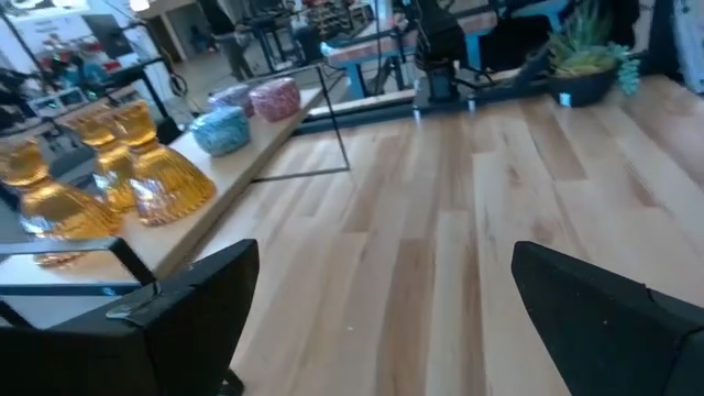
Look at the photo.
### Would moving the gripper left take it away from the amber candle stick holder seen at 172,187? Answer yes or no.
no

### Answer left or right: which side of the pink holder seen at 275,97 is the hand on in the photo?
right

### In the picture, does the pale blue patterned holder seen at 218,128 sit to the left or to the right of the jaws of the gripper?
left

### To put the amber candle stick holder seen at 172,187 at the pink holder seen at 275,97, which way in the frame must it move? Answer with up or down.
up

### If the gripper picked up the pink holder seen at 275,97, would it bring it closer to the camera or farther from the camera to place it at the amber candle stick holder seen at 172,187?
closer

